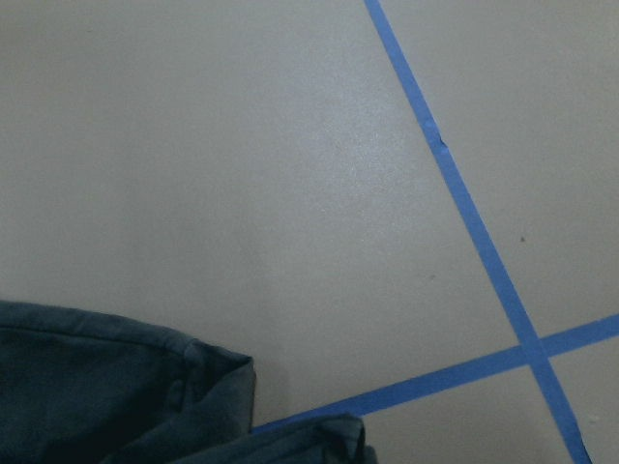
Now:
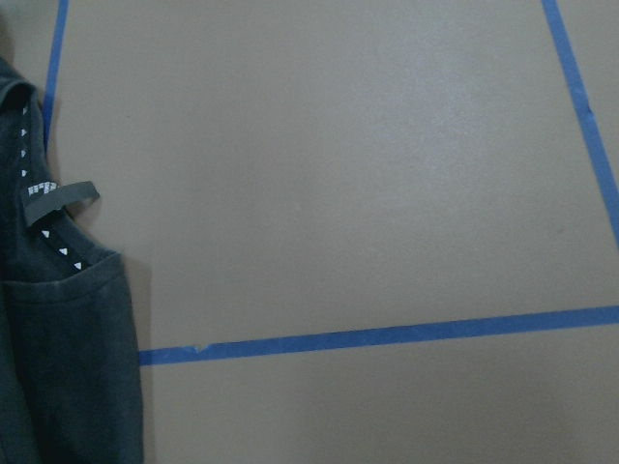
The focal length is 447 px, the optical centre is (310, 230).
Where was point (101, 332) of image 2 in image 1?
out of view
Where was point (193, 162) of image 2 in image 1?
[27, 265]
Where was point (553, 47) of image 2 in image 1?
[398, 84]
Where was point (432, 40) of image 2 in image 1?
[277, 91]
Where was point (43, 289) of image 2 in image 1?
out of view
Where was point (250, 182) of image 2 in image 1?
[94, 277]
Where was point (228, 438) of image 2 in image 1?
out of view
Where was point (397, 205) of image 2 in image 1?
[261, 277]
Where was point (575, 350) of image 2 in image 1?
[471, 410]
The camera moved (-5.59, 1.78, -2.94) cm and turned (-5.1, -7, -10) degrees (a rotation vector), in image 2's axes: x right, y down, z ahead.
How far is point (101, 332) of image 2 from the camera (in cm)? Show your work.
In image 1: out of view, so can't triangulate
Estimated depth ≈ 28.9 cm
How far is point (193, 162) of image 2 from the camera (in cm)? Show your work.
In image 1: (27, 265)
Lens distortion: small
Corrected for the turn = (27, 265) rotated by (5.1, 7, 10) degrees = (99, 182)
Shift in x = 99 - 193 = -94 px
Pixels from centre = 99 - 310 = -211 px
Depth = (focal length · move right - pixels from centre · move ahead) / shift = (447 · (-5.59) - (-211) · (-2.94)) / (-94) = (-2498.73 - 620.34) / (-94) = -3119.07 / (-94) = 33.2 cm
